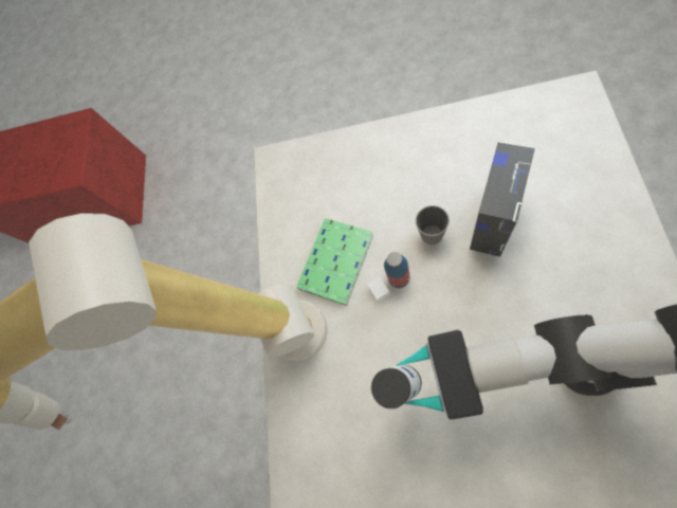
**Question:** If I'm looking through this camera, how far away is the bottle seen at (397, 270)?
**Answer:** 33.3 inches.

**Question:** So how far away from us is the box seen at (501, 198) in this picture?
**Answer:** 29.9 inches.

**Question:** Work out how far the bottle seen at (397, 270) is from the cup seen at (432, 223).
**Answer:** 7.4 inches.

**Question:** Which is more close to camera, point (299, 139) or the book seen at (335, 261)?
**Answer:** The book seen at (335, 261).

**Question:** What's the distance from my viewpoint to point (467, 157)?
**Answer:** 40.0 inches.

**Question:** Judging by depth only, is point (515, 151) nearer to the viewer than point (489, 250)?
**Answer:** Yes.

